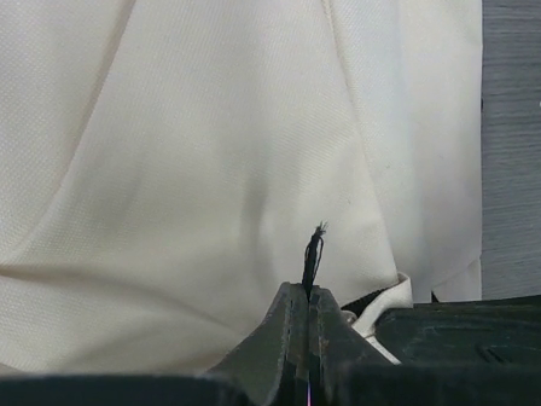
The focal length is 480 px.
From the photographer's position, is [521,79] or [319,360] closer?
[319,360]

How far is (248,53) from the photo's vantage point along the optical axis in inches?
6.15

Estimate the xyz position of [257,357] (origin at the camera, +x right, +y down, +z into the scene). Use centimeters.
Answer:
(-0.2, 2.8, 8.6)

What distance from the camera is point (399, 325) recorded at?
0.16 metres

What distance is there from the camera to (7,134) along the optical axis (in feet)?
0.45

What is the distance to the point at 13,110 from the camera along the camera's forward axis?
0.451ft

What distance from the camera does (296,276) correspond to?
0.17 meters

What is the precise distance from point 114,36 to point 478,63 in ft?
0.48

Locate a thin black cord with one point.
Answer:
(316,248)

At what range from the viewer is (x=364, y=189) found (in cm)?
17.6

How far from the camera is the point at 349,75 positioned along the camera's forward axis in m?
0.17

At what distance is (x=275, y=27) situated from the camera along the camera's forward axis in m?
0.16

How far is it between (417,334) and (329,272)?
3.9cm

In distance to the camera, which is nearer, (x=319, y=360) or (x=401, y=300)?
(x=319, y=360)

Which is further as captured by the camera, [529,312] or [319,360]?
[529,312]

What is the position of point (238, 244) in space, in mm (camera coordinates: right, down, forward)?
(-11, 15, 166)

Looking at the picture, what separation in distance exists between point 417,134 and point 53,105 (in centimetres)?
13.4

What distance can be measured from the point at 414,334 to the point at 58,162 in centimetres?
12.5
